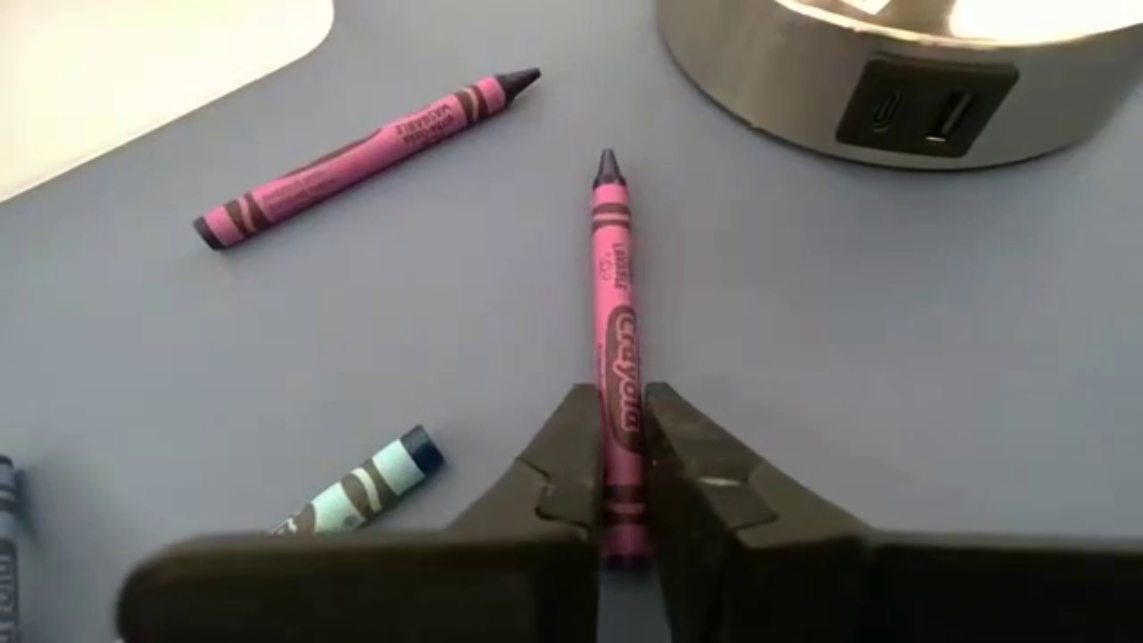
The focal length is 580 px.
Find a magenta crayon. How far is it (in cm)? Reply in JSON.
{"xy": [415, 133], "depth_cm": 14.4}
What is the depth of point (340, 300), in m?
0.13
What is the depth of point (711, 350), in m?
0.12
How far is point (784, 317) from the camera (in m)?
0.12
